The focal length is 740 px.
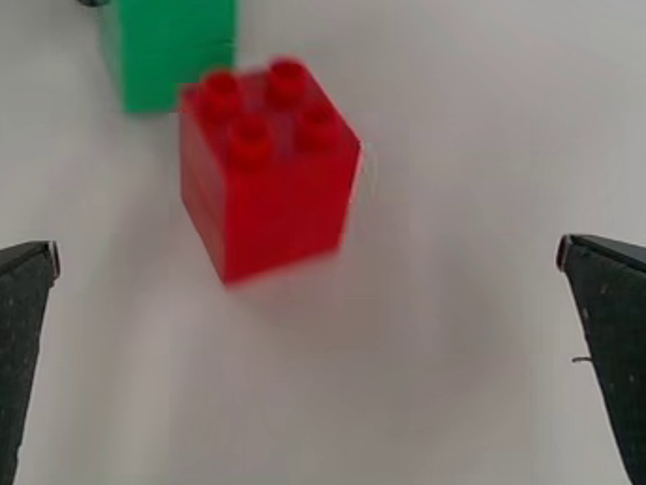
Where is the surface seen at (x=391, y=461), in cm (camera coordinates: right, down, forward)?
(1.3, 4.3, 15.0)

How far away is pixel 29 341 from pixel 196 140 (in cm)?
7.8

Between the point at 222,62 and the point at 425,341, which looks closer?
the point at 425,341

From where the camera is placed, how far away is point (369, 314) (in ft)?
0.571

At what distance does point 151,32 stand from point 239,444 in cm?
11.1

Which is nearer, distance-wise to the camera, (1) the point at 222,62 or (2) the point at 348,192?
(2) the point at 348,192

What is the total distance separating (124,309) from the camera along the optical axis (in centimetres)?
16.7

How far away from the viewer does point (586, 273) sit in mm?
100

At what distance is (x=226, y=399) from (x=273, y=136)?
0.056 metres

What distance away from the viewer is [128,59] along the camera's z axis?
0.646 feet

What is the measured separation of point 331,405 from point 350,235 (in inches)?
1.87

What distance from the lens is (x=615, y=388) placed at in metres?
0.093

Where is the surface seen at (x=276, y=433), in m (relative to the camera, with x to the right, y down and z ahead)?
(-0.010, 0.039, 0.152)

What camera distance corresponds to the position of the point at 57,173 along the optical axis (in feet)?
0.623

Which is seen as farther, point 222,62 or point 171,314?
point 222,62

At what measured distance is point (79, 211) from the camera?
183 mm

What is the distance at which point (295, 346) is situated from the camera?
0.166 meters

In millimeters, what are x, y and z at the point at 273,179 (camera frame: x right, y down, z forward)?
(-10, -13, 152)

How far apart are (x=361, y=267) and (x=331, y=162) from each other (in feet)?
0.118

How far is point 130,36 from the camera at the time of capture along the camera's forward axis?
192 mm

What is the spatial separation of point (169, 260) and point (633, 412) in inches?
4.58
